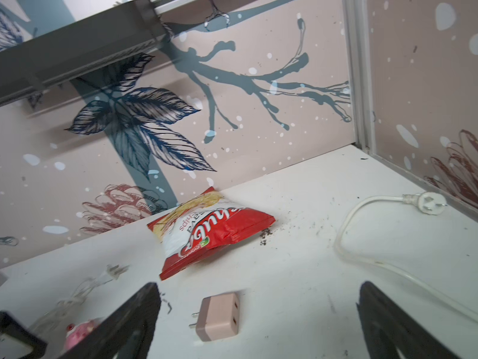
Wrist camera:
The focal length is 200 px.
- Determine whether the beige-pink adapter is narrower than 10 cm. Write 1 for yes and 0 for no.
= 1
